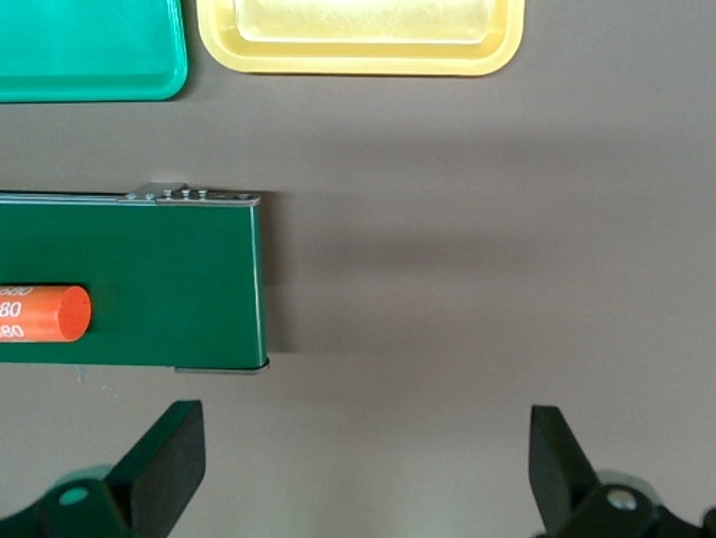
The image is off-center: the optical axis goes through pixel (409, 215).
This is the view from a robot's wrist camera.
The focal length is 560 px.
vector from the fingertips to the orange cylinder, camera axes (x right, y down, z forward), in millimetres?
(-313, 18, 273)
